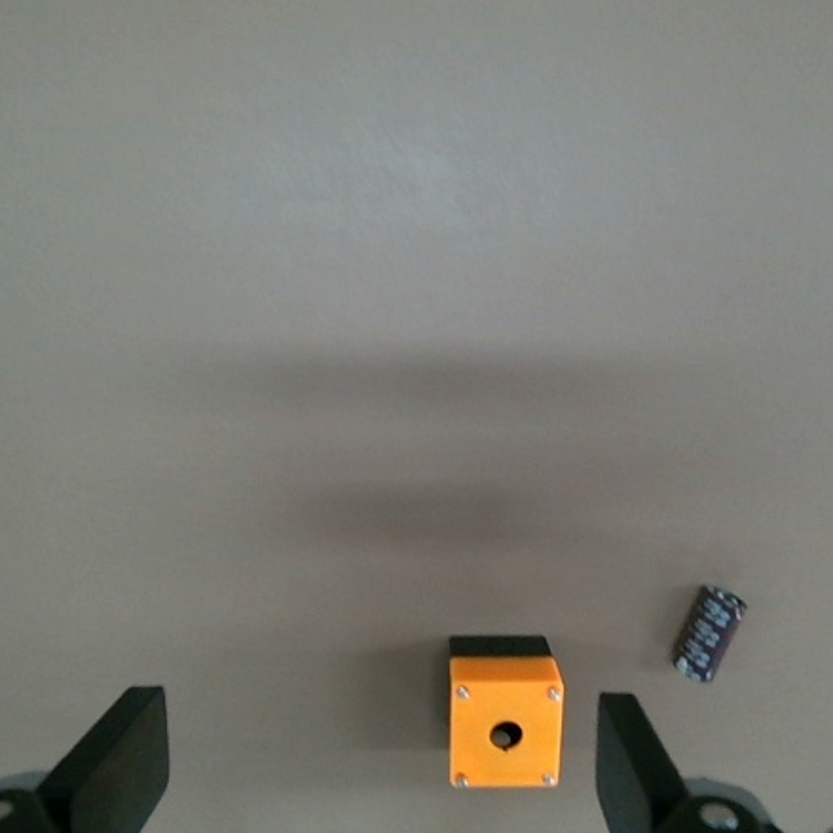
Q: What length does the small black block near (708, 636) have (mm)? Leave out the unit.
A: 67
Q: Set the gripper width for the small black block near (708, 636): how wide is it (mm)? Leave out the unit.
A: 31
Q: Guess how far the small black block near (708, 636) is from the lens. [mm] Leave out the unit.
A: 506
